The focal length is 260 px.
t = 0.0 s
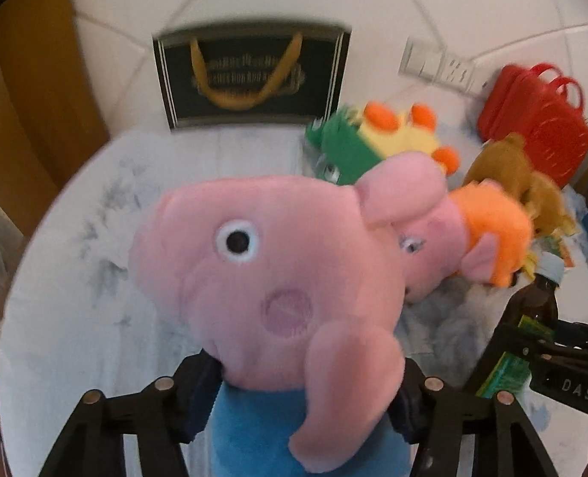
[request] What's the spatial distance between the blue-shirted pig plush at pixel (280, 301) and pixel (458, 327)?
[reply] 9.5 inches.
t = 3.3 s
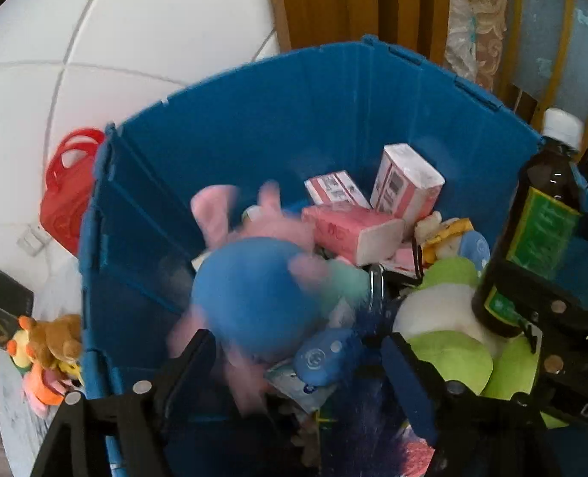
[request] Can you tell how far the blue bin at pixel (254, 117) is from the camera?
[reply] 14.1 inches.
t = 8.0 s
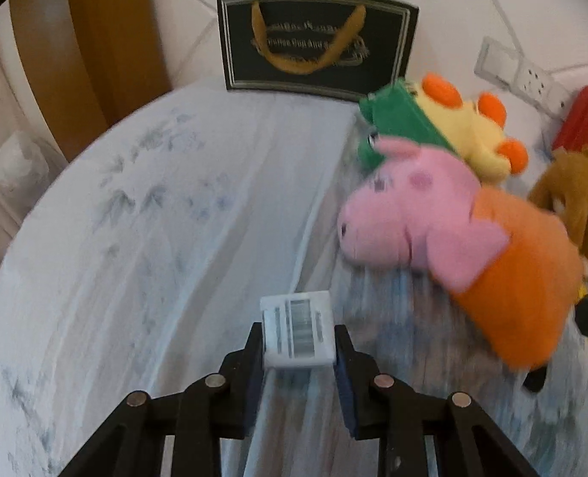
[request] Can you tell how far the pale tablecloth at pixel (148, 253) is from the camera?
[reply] 7.6 inches.
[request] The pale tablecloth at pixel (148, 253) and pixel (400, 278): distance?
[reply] 7.9 inches.
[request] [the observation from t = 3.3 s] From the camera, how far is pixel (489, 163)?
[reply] 8.7 inches.
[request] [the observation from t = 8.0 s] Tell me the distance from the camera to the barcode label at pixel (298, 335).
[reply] 4.0 inches.
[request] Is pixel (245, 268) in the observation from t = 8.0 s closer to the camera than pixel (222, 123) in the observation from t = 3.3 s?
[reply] Yes.
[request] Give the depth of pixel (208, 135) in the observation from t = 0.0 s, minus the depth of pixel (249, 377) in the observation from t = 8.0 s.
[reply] 11.9 inches.
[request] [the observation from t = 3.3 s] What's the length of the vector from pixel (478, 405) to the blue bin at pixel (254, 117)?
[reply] 15.7 inches.
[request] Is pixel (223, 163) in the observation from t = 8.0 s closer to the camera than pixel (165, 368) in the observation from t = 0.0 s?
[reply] No.
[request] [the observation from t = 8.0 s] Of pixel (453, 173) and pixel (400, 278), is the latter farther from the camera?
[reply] Yes.
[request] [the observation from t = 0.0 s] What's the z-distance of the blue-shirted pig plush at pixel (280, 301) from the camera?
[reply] 2.9 inches.
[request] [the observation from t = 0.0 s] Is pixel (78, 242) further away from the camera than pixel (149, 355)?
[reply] Yes.
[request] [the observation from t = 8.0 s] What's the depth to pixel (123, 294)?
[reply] 6.8 inches.
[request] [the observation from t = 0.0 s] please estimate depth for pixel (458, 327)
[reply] 8.8 inches.
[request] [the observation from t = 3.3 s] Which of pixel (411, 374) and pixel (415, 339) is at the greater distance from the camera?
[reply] Pixel (415, 339).
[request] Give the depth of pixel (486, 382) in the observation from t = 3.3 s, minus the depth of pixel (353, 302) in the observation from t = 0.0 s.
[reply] 1.5 inches.
